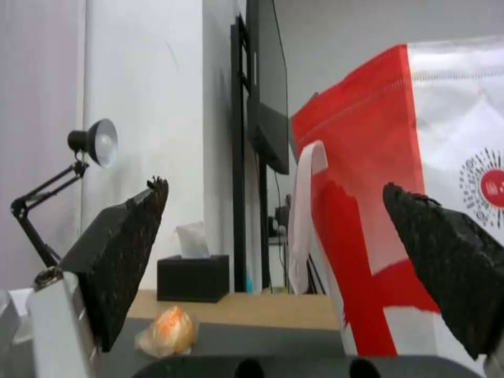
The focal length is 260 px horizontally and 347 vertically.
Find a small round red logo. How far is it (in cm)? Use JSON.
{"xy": [491, 188], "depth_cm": 17.6}
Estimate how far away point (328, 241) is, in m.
0.264
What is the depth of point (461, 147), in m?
0.187
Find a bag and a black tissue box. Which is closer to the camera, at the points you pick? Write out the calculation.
Bag: pixel (413, 119), depth ≈ 19.9 cm
Black tissue box: pixel (186, 280), depth ≈ 77.8 cm
Depths: 19.9 < 77.8
Answer: bag
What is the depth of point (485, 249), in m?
0.075
